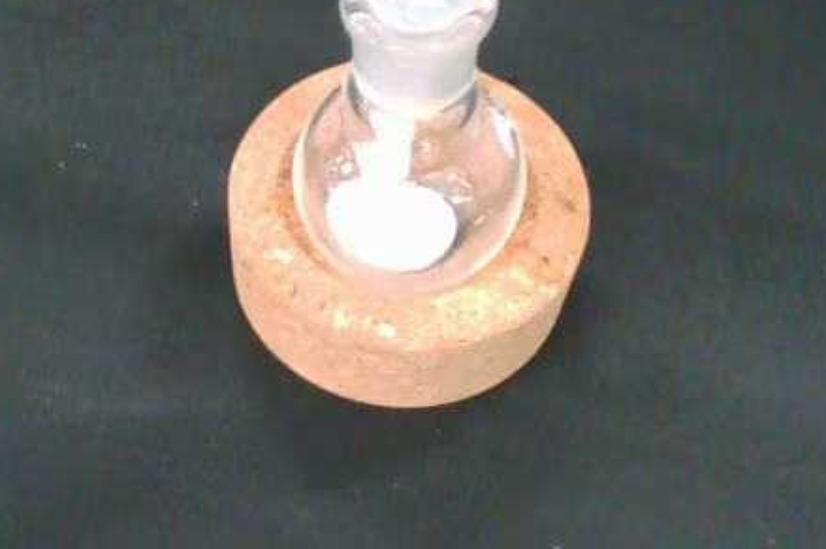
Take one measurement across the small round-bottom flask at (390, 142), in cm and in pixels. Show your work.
Real span: about 4.6 cm
Edges: (303, 135), (521, 154)
Span in pixels = sqrt((521 - 303)^2 + (154 - 135)^2) = 219 px
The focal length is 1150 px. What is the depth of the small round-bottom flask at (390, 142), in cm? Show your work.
Depth = focal length * real span / span in pixels = 1150 * 4.6 / 219 = 24.2 cm
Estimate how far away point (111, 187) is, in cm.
29.0
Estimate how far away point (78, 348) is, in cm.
26.6
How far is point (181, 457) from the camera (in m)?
0.252
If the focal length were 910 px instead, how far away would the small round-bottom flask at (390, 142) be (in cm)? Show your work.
Depth = focal length * real span / span in pixels = 910 * 4.6 / 219 = 19.1 cm
